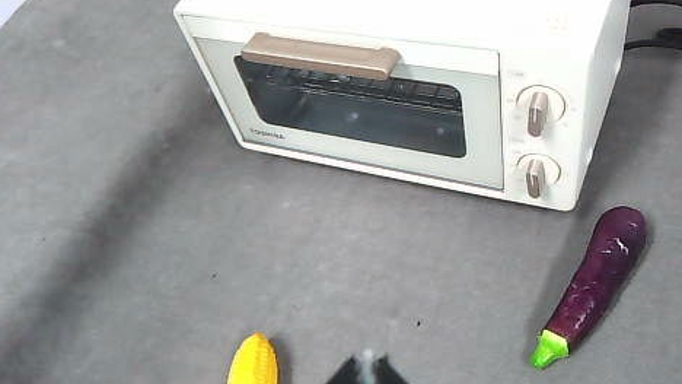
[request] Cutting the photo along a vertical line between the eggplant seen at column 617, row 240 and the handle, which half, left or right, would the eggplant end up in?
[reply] right
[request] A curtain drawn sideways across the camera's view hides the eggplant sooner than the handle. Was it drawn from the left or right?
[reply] right
